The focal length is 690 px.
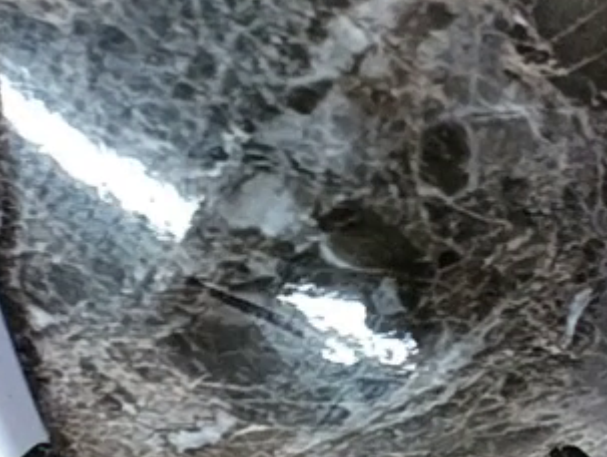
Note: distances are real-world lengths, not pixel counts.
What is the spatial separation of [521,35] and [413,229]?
33 mm

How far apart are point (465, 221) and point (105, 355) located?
2.75 inches

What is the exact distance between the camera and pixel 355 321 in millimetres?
112

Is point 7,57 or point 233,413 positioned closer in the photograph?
point 7,57

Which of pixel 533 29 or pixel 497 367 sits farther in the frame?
pixel 497 367

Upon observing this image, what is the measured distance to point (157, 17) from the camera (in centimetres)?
9.7

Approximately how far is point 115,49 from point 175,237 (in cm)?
3.2

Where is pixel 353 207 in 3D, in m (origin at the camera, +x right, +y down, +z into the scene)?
(0.008, -0.003, 0.104)

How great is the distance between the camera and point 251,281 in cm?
11.2

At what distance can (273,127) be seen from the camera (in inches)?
3.96

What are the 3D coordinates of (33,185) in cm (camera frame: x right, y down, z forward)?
(-4.7, -0.7, 11.2)

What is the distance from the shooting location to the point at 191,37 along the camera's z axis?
97 millimetres

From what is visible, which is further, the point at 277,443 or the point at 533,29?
the point at 277,443

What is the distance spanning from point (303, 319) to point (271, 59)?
4.3 cm

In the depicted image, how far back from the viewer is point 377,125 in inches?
3.86

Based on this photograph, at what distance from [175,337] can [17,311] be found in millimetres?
33

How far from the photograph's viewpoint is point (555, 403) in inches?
4.42

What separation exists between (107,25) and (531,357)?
0.284ft

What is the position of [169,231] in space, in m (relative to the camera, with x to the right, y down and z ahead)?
(-0.022, 0.001, 0.111)

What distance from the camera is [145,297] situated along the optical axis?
11.7cm

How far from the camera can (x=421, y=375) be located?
114 mm
